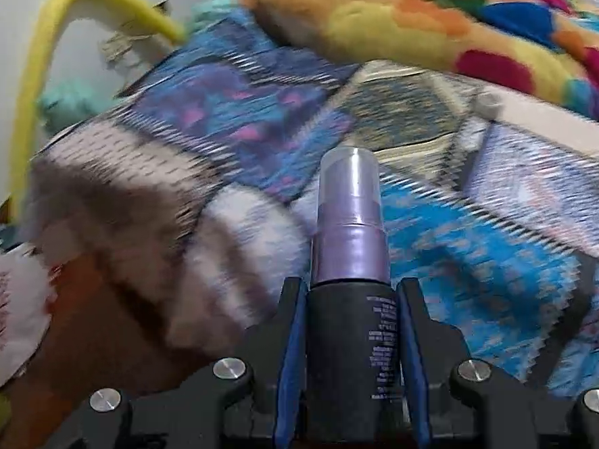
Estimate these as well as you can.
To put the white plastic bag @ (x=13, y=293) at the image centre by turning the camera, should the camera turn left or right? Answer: left
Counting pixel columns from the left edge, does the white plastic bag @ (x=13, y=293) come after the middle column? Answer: no
